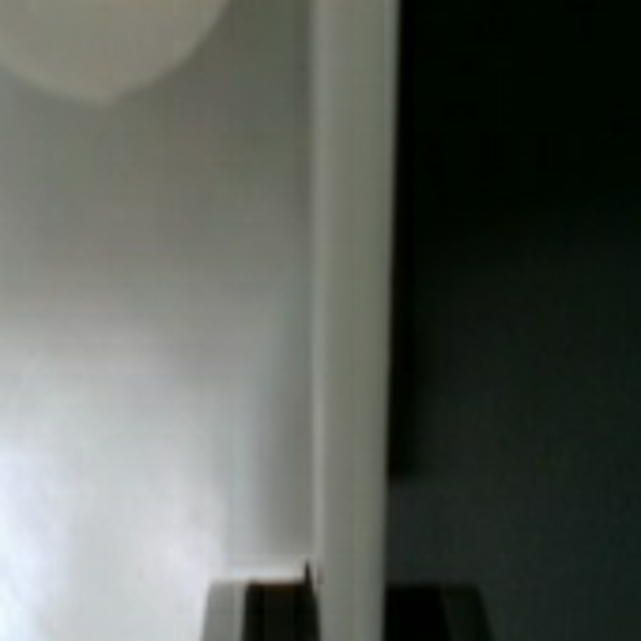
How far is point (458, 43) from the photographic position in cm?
9.8

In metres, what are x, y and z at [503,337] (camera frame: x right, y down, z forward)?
(0.033, 0.002, 0.110)

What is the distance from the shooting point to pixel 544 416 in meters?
0.11

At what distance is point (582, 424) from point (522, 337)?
0.054 feet

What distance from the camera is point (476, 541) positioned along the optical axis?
0.391 feet

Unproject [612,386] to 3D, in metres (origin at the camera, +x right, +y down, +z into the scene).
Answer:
(0.054, 0.007, 0.114)

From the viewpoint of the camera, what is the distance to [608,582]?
0.12m

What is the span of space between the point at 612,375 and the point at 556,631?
33mm

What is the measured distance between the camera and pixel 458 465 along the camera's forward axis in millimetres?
115

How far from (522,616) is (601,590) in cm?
1.6

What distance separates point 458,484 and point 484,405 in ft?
0.03

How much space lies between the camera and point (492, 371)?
11.2 cm

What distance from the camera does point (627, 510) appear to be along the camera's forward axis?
12.0cm

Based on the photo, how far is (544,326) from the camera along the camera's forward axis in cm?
11.0

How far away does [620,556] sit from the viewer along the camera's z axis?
12.2 centimetres

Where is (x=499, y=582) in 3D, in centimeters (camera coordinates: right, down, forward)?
(3.6, 3.0, 12.1)
